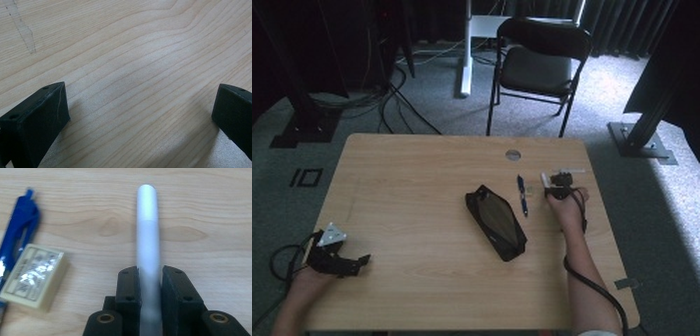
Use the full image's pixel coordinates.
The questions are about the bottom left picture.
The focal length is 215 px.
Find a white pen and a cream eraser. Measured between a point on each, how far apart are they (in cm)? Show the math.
White pen: pixel (148, 232), depth ≈ 10.9 cm
Cream eraser: pixel (35, 276), depth ≈ 10.7 cm
Difference across the image ≈ 6.1 cm
Depth difference = 10.9 - 10.7 = 0.2 cm
Distance = √(difference across the image² + depth difference²) = √(6.1² + 0.2²) = 6.1 cm
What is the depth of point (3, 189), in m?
0.148
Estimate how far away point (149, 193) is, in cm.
13.0
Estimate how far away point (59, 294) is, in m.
0.115
